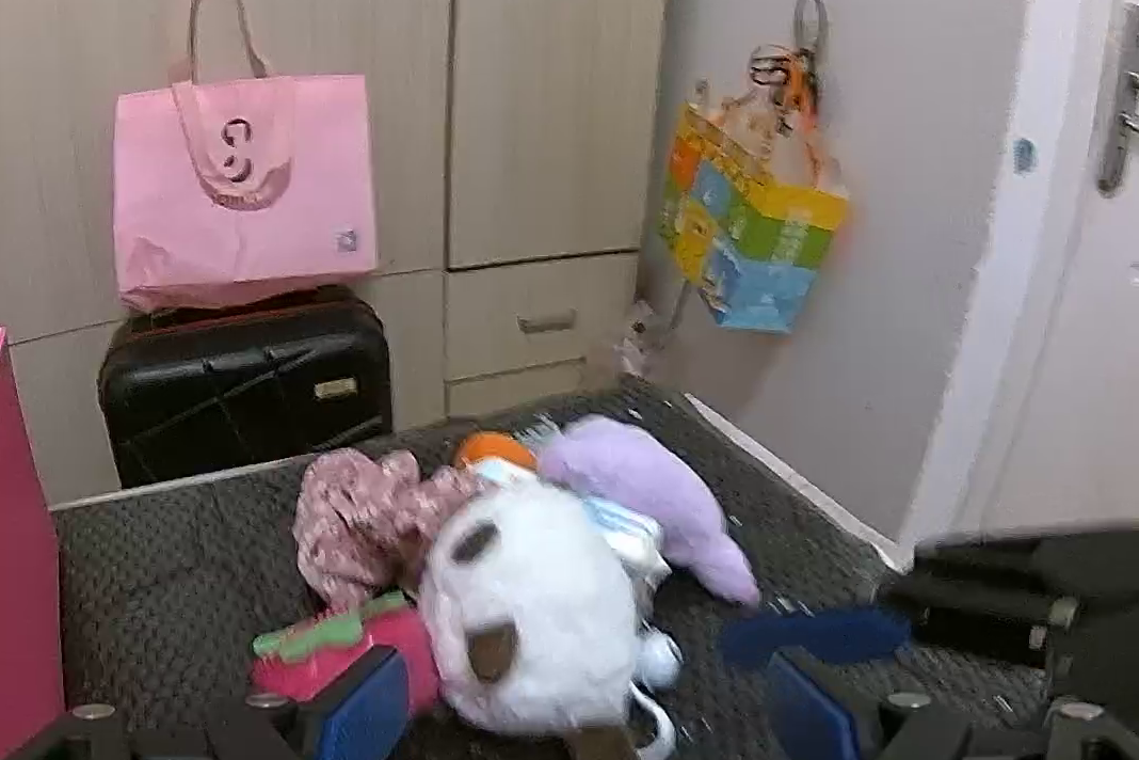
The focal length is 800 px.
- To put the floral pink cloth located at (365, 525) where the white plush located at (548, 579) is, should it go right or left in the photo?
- Right.
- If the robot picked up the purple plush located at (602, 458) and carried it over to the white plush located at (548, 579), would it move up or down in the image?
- Down.
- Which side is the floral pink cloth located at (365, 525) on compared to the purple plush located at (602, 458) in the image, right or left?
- Left.
